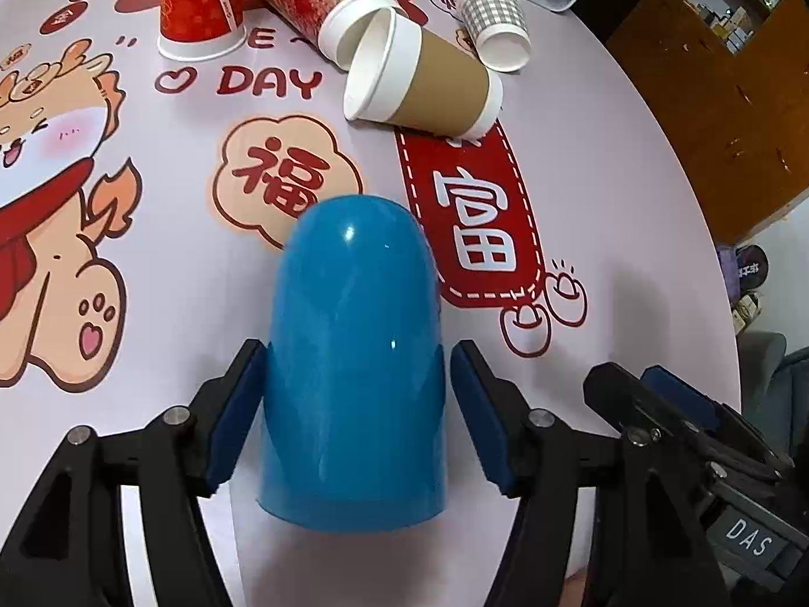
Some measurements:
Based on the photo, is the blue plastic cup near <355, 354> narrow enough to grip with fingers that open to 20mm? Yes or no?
no
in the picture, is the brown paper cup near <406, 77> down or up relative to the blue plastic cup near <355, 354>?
up
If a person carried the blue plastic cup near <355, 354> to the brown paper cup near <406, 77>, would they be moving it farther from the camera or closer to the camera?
farther
